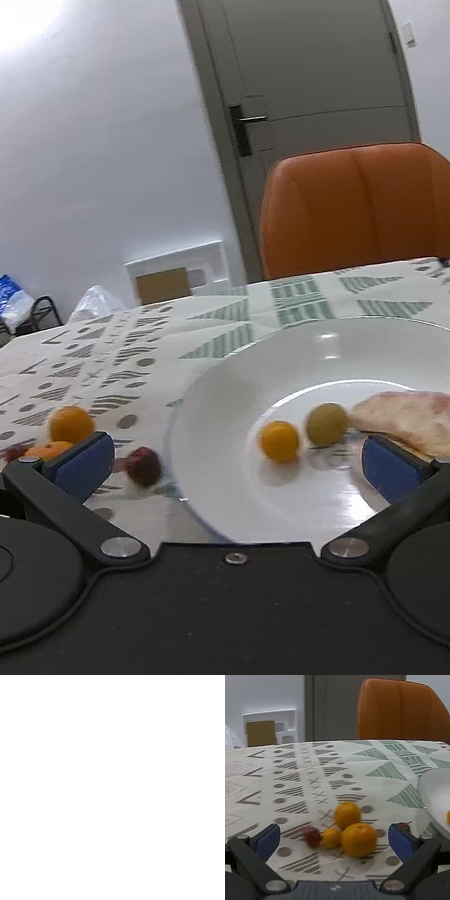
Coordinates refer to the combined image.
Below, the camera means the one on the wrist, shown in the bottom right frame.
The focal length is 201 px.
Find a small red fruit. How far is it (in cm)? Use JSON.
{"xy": [311, 836], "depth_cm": 23.2}
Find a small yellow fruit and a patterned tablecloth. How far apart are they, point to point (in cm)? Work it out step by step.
Small yellow fruit: pixel (331, 837), depth ≈ 23.1 cm
Patterned tablecloth: pixel (234, 787), depth ≈ 33.1 cm
Difference in the image plane ≈ 18.6 cm
Depth difference = 33.1 - 23.1 = 10.0 cm
Straight-line distance = √(difference in the image plane² + depth difference²) = √(18.6² + 10.0²) = 21.1 cm
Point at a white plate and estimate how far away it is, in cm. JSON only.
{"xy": [439, 785], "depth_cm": 32.3}
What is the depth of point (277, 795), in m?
0.316
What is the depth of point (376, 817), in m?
0.283
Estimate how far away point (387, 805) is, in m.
0.303
